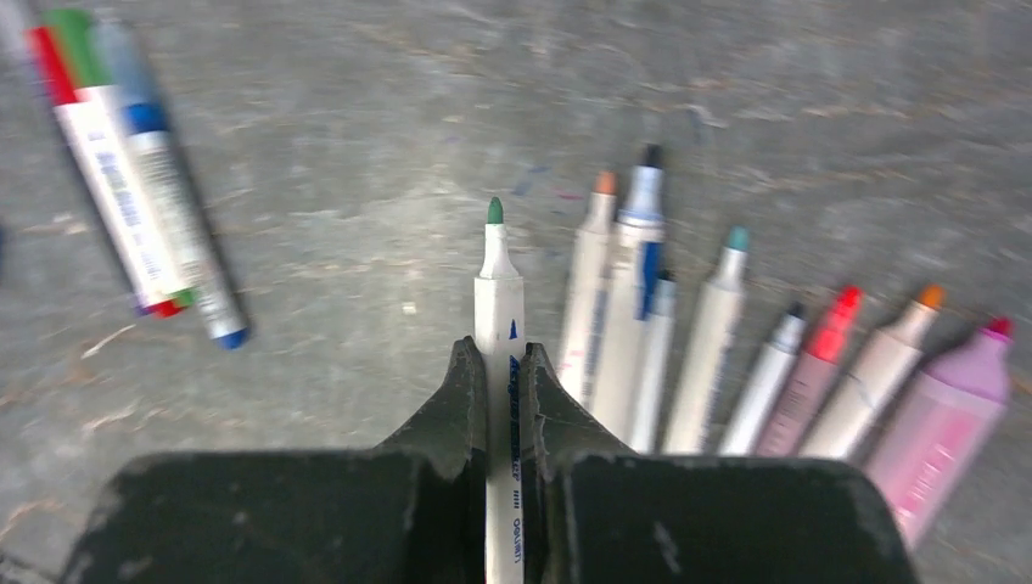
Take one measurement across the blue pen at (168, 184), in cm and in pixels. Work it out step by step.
Actual size ≈ 1.5 cm
Opposite edges: (149, 192), (185, 178)
Apparent size = √((185 - 149)² + (192 - 178)²) = 39 px
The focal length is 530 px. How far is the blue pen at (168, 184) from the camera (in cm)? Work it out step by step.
Depth = focal length · actual size / apparent size = 530 · 1.5 / 39 = 20.4 cm
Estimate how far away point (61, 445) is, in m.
0.269
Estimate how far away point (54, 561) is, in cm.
29.1
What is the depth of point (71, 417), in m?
0.264
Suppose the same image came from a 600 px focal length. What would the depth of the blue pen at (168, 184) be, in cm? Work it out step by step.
Depth = focal length · actual size / apparent size = 600 · 1.5 / 39 = 23.1 cm
